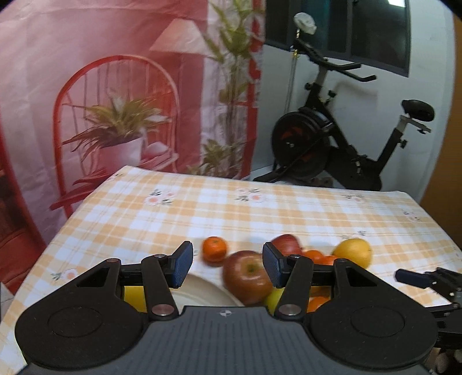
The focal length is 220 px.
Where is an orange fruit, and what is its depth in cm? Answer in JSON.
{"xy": [214, 247], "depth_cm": 28.8}
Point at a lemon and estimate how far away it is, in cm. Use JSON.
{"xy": [357, 250], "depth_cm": 25.5}
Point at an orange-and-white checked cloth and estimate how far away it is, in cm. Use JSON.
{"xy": [140, 214], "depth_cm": 38.0}
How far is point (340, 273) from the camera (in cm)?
7.9
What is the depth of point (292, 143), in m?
1.408
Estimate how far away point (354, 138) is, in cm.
128.2
